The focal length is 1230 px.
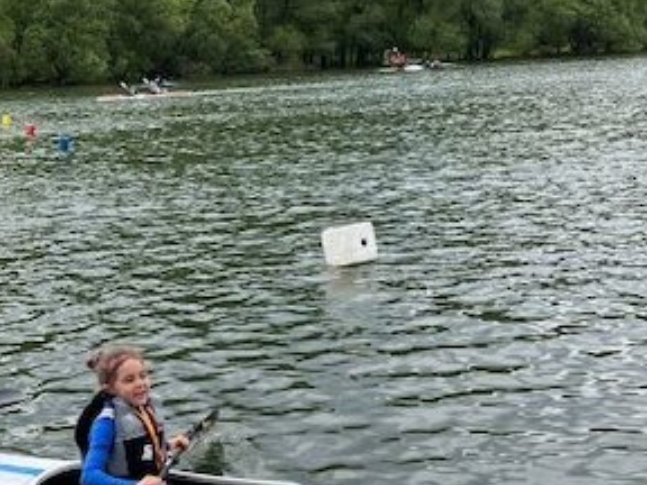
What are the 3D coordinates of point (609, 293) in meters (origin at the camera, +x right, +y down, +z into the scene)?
(4.46, 0.80, 20.02)

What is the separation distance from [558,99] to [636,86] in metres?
8.77

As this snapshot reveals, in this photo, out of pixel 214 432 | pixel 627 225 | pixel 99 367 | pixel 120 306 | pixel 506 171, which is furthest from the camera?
pixel 506 171

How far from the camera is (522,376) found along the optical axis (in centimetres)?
1588

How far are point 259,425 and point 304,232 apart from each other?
12.5m

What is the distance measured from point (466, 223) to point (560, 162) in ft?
33.8

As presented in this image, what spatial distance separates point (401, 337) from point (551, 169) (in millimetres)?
18100

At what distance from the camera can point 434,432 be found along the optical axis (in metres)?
14.0

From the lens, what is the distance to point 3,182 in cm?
3658

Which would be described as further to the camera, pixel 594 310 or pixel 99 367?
pixel 594 310

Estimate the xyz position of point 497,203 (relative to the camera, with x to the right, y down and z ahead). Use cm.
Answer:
(401, -91, 2931)

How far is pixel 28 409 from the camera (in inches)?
597

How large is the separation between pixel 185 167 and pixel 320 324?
2096 centimetres

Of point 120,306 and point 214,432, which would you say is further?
point 120,306

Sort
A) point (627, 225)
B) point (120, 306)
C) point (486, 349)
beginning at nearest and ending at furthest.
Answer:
point (486, 349)
point (120, 306)
point (627, 225)

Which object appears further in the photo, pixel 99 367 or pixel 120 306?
pixel 120 306

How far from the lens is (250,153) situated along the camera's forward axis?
42090 mm

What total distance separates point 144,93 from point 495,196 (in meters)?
48.7

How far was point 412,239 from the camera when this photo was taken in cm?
2540

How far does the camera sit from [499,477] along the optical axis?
12685mm

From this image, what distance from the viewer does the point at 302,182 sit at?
34314mm

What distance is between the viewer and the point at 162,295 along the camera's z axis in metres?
20.9

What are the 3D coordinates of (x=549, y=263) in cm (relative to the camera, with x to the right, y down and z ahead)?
(395, 38, 2235)
